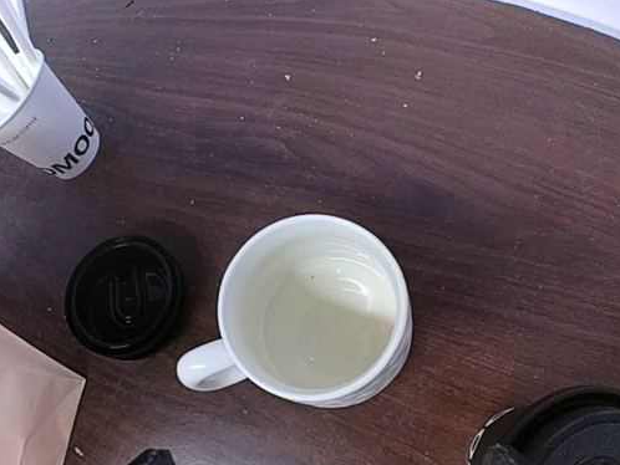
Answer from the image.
For this image, is the camera closer to the takeout coffee @ (595, 456) or not, when compared with the spot at (248, 408)?
Answer: yes
is the spot at (509, 408) further away than 330 mm from cam
Answer: no
Where along the depth axis is the loose black lid @ (125, 297), counting from the camera?
Answer: 283 mm
